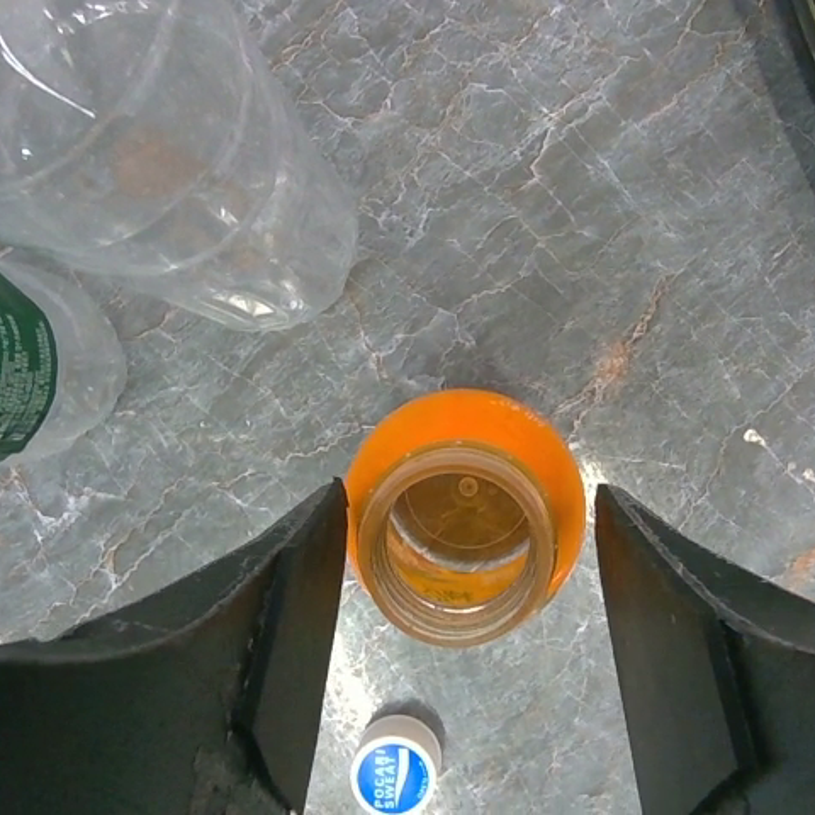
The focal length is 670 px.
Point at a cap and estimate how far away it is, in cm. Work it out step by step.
Pixel: (399, 756)
Endpoints: (352, 764), (440, 764)
Span in the image = 440 - 352 = 88 px
Actual span ≈ 3.0 cm
Depth = focal length * actual span / span in the image = 670 * 3.0 / 88 = 22.8 cm
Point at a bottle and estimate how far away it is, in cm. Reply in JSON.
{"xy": [123, 140], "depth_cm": 9.9}
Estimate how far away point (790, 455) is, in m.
0.237
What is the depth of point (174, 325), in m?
0.239
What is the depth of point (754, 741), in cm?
6.6
